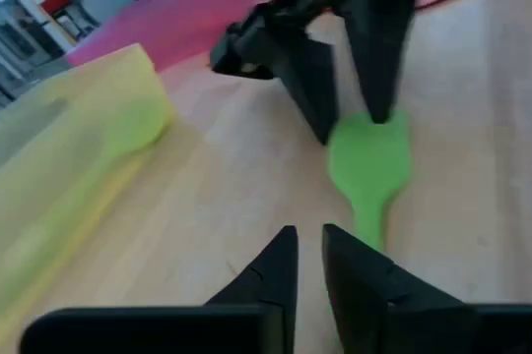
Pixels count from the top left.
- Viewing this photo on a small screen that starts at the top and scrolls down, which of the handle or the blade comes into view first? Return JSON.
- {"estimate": "the blade"}
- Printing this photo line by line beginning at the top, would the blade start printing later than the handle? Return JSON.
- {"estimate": "no"}
